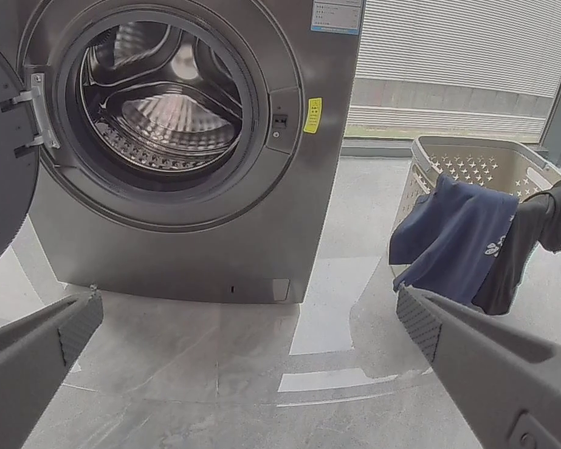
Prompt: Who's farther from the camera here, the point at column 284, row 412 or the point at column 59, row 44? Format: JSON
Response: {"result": "point at column 284, row 412"}

